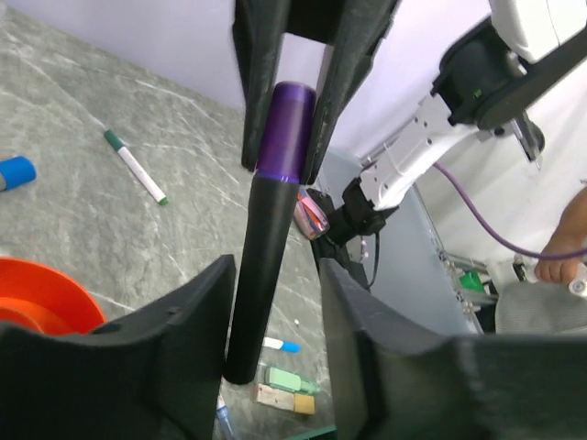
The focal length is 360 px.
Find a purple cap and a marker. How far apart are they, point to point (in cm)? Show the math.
Purple cap: at (288, 127), depth ~ 11.6 cm
Marker: at (113, 139), depth ~ 47.1 cm
Difference across the image ~ 24.8 cm
Depth difference = 47.1 - 11.6 = 35.5 cm
Total distance = sqrt(difference across the image**2 + depth difference**2) = sqrt(24.8**2 + 35.5**2) = 43.3 cm
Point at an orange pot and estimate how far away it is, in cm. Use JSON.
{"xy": [41, 300], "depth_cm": 29.4}
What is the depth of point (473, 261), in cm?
115.1
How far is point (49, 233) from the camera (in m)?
0.366
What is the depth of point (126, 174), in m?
0.465
